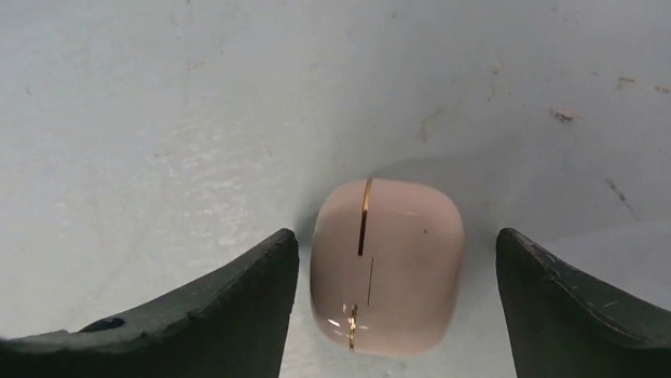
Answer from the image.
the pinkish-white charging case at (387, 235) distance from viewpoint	128 millimeters
